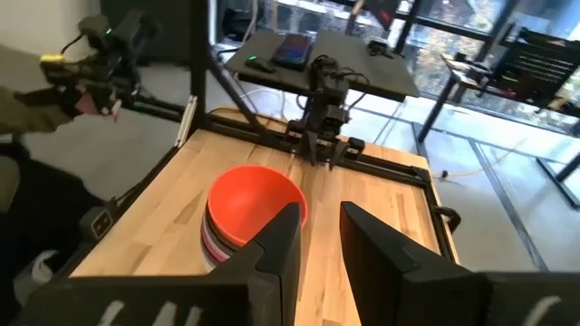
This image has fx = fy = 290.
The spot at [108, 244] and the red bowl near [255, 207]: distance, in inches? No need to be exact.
I'd say 12 in.

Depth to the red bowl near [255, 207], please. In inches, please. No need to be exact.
19 in.

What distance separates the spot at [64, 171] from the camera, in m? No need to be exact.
Roughly 0.97 m.

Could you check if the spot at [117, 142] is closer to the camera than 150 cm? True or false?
false

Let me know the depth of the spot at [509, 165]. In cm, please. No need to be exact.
Approximately 294 cm.

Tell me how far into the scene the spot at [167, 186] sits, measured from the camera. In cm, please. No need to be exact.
70 cm from the camera.

